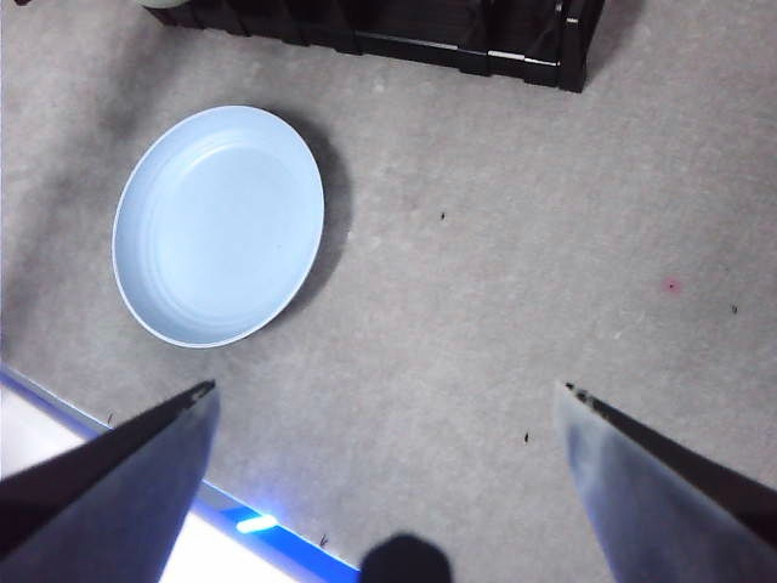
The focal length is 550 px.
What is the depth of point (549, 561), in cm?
34.5
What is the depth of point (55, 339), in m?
0.506
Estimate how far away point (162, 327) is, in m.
0.446
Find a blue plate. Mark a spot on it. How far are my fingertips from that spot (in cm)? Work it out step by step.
Where the fingertips would meet: pixel (397, 395), depth ~ 13.4 cm
Blue plate: pixel (220, 221), depth ~ 46.7 cm
Forward = object depth - fingertip depth = 46.7 - 13.4 = 33.3 cm
Right of the fingertips ~ -15.2 cm
Down from the fingertips ~ -8.4 cm
Distance = sqrt(forward**2 + right**2 + down**2) = sqrt(33.3**2 + (-15.2)**2 + (-8.4)**2) = 37.6 cm
